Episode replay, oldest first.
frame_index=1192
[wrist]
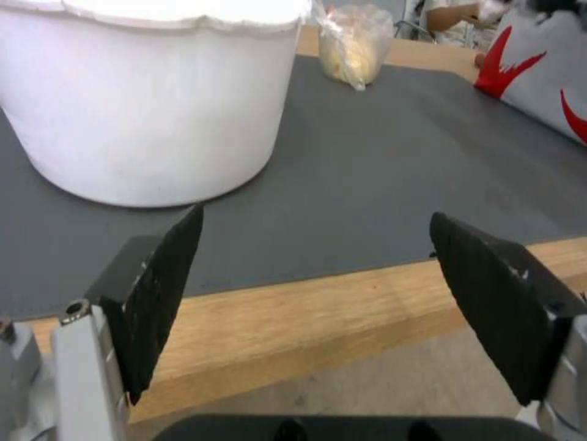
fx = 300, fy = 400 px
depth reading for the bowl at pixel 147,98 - 15.3 cm
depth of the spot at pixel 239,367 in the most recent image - 13.9 cm
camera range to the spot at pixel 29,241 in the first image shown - 15.9 cm
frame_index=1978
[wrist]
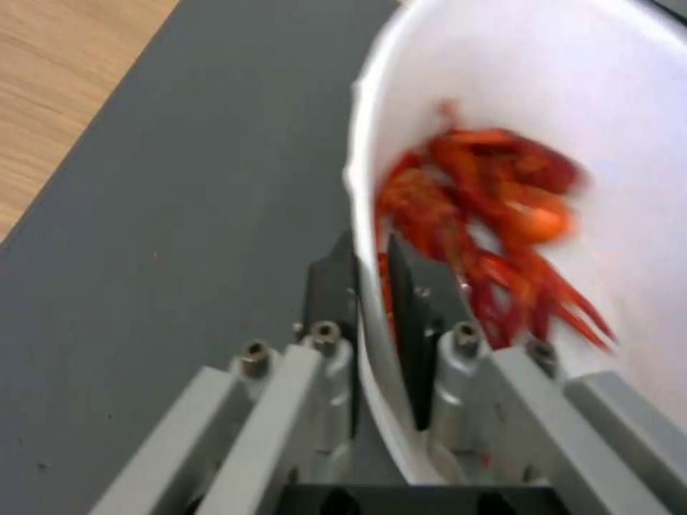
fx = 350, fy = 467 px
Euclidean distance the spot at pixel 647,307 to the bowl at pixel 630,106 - 8.3 cm
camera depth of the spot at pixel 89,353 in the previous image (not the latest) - 6.6 cm
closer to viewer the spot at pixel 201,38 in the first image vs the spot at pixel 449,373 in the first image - The spot at pixel 201,38 in the first image
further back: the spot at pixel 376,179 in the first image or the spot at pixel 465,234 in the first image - The spot at pixel 376,179 in the first image
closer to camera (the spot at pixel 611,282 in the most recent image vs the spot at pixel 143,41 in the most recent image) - The spot at pixel 611,282 in the most recent image
